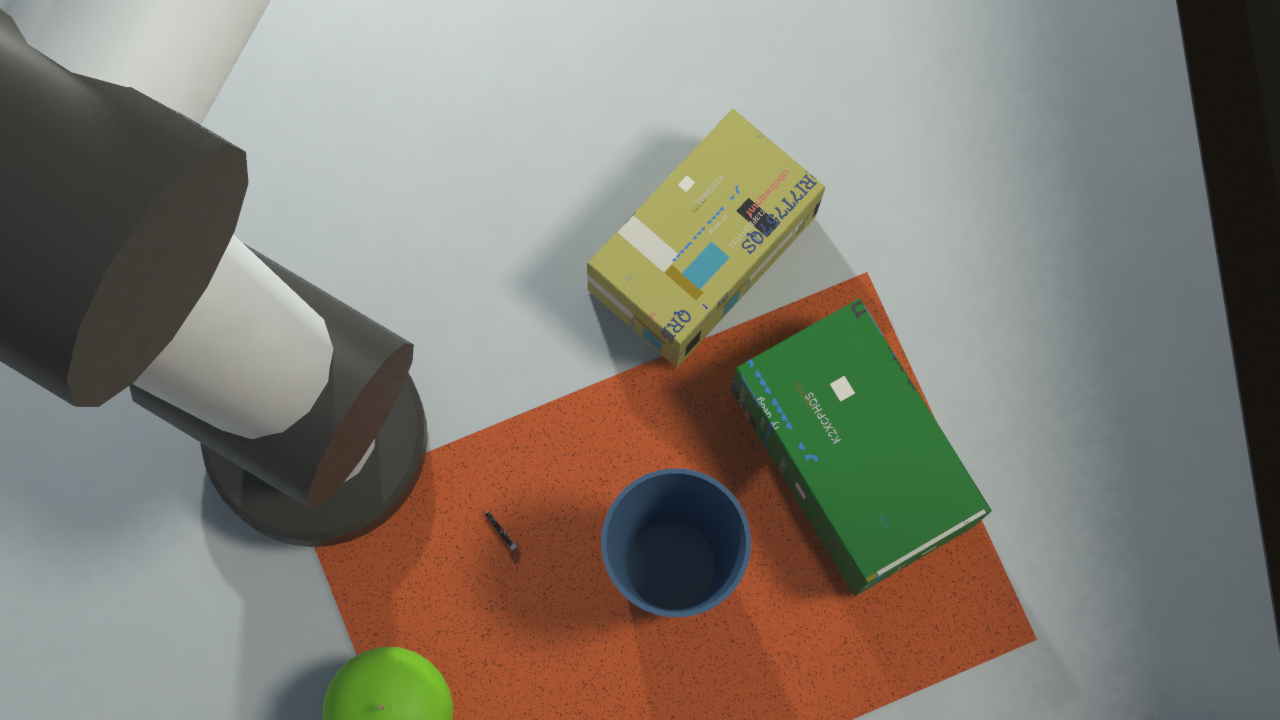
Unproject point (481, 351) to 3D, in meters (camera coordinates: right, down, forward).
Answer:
(-0.101, -0.005, 1.384)

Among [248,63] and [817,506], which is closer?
[817,506]

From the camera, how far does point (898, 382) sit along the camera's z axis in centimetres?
131.6

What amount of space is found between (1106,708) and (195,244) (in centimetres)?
77.6

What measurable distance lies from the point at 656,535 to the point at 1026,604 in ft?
0.77

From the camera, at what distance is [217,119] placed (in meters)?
1.42

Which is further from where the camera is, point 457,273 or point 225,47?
point 457,273

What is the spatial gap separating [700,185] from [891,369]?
164mm

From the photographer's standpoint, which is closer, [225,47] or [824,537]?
[225,47]

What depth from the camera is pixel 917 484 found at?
1.30 meters

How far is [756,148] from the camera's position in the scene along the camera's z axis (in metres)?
1.35

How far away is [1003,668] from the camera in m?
1.34

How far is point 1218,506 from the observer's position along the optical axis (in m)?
1.37

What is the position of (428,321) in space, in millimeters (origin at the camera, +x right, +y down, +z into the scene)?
(-136, -25, 1388)

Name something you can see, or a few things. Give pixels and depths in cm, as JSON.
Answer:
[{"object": "cup", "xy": [676, 542], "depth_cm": 135.4}, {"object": "box", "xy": [858, 446], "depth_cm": 130.7}]

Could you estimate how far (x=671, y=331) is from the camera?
132.0 centimetres

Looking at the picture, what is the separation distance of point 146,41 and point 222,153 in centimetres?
4.8

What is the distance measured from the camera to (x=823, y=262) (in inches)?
55.18
